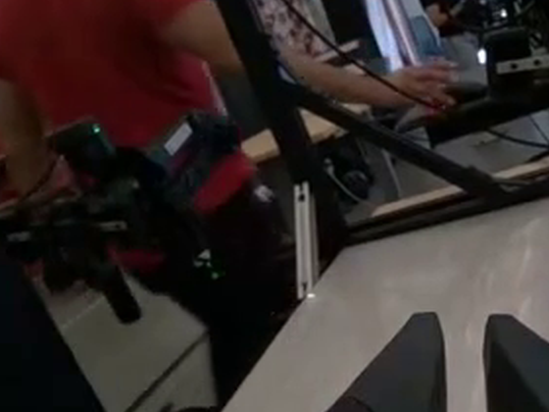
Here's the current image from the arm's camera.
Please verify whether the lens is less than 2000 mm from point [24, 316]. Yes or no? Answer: No.
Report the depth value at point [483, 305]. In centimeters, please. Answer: 53.8 cm.
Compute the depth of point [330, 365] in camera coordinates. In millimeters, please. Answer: 563 mm.
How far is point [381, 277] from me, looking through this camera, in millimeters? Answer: 708 mm.
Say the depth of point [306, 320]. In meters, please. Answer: 0.688 m.
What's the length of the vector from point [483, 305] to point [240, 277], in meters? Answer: 0.459 m.
